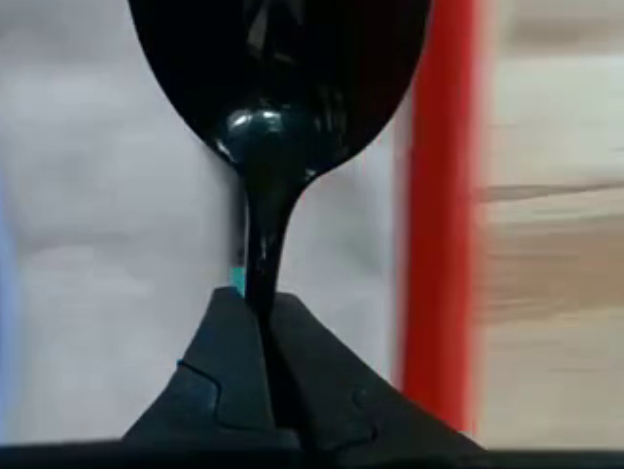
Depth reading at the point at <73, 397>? 6.7 inches.
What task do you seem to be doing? I seem to be picking up or moving a black spoon.
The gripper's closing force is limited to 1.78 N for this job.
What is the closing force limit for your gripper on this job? 1.78 N
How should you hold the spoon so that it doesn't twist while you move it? Grip its handle firmly between both jaws and move it smoothly.
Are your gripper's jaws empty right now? No, they are holding something.
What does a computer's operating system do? It manages the computer's hardware and lets other programs run on it.
